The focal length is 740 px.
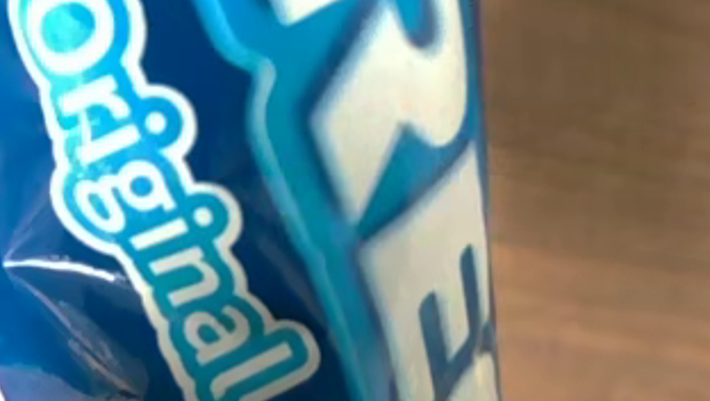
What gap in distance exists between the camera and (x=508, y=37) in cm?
17.9

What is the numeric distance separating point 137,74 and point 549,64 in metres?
0.143

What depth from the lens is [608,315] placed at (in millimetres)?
193

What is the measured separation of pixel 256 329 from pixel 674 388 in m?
0.171

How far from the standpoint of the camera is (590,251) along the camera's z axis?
0.622 ft

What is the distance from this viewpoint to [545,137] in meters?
0.184

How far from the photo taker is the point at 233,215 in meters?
0.055

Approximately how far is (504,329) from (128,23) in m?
0.158

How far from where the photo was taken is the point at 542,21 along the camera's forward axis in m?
0.178

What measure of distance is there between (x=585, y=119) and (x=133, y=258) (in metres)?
0.148

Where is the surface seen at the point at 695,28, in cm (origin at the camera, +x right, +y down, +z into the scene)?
(7.8, -3.9, 17.9)

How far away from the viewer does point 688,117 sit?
7.20 inches

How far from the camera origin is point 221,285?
0.182 ft

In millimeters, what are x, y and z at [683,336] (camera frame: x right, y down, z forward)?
(82, 34, 194)

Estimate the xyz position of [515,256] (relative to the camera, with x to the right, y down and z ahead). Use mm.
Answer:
(40, 14, 190)

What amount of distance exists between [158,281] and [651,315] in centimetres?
16.6

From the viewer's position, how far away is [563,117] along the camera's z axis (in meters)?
0.183
